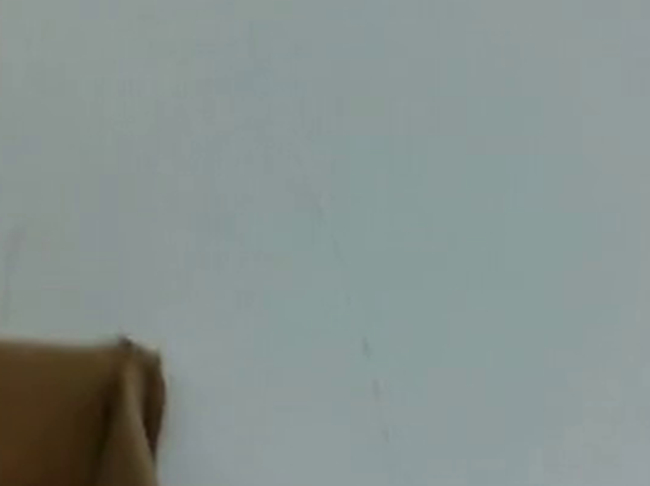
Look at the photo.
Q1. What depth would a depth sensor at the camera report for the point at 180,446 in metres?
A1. 0.645 m

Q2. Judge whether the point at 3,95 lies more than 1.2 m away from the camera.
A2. No

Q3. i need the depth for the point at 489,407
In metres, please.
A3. 0.654 m

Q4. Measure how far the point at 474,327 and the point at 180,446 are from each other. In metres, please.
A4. 0.140 m

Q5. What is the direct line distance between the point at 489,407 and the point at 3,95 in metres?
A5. 0.251 m

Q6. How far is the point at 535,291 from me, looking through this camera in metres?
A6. 0.643 m

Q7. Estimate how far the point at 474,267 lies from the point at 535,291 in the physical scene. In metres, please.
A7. 0.029 m

